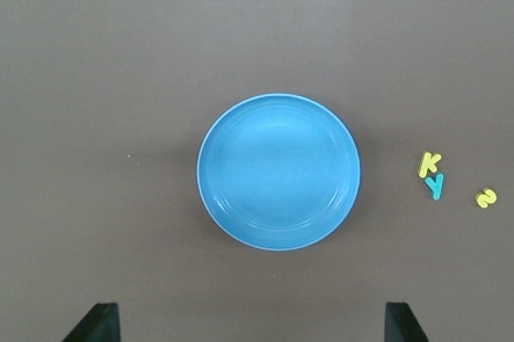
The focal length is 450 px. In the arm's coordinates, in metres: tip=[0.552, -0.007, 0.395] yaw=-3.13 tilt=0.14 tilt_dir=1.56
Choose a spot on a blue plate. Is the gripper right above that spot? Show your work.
Blue plate: at (279, 173)
Going straight down, the gripper lands at: (274, 119)
Offset right in the picture ≈ 0.004 m
Offset up in the picture ≈ -0.069 m
Picture right, in the arm's axes = (cos(yaw), sin(yaw)) = (cos(-3.13), sin(-3.13)) = (-1.000, -0.012)
Picture up, in the arm's axes = (-sin(yaw), cos(yaw)) = (0.012, -1.000)
Move = offset right × picture right + offset up × picture up = 0.004 × (-1.000, -0.012) + (-0.069) × (0.012, -1.000) = (-0.005, 0.069) m
Goal = tip + move = (0.552, -0.007) + (-0.005, 0.069) = (0.547, 0.062) m
Length of the move = √((-0.005)² + 0.069²) = 0.069 m
Lined up (within 0.02 m)? 0.069 ≥ 0.02, so no
